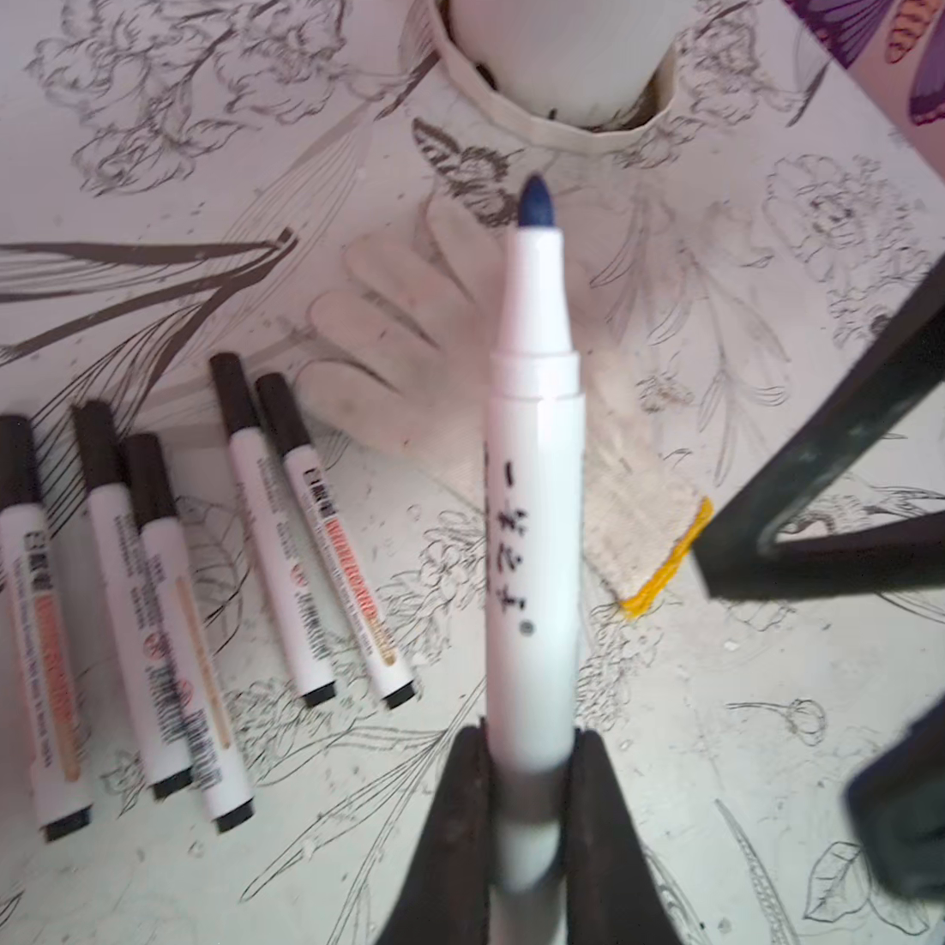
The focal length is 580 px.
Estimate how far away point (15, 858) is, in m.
0.185
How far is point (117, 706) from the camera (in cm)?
20.6
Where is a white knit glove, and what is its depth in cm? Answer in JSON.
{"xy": [412, 388], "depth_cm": 27.3}
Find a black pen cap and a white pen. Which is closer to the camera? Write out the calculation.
Black pen cap: pixel (12, 444), depth ≈ 21.1 cm
White pen: pixel (538, 406), depth ≈ 7.2 cm
Compare the depths: 7.2 < 21.1
Closer: white pen
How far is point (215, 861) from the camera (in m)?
0.200
